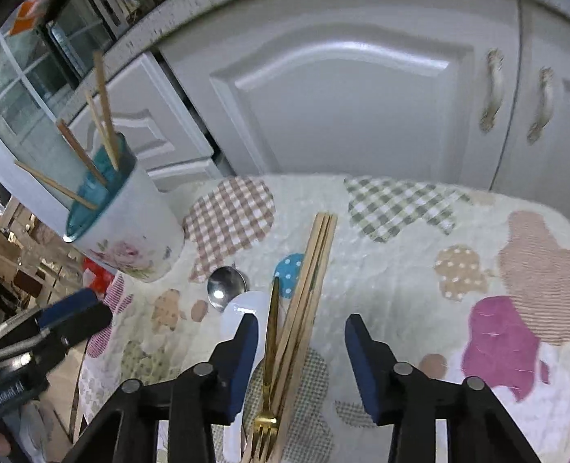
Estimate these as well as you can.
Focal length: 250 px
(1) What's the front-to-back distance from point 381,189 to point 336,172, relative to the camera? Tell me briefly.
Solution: 14.5 centimetres farther.
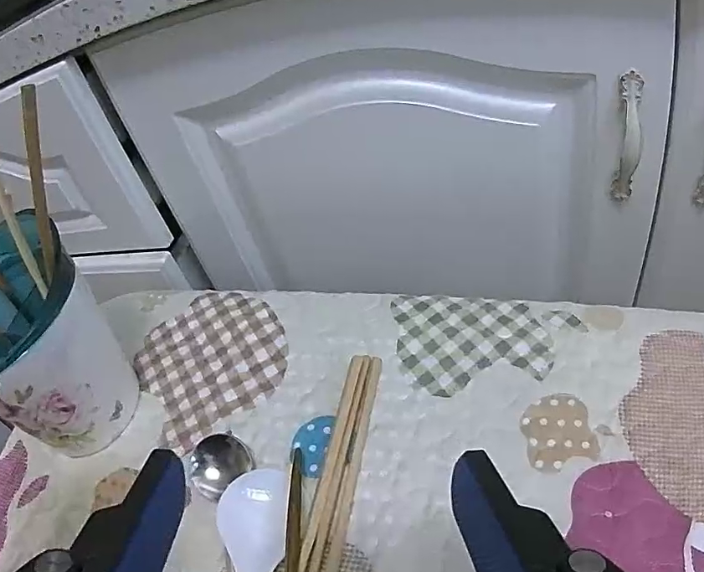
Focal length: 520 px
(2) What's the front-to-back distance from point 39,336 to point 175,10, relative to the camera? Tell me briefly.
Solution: 6.3 centimetres farther.
